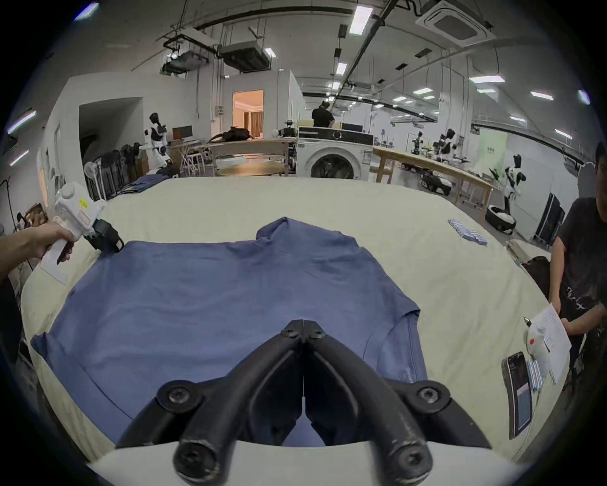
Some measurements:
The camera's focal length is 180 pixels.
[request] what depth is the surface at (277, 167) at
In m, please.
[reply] Around 1.729 meters
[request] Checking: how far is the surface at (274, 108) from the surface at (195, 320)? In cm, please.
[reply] Around 645.7 centimeters
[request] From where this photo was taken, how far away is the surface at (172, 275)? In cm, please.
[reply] Around 26.2 centimeters
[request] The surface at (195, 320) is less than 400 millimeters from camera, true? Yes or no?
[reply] Yes
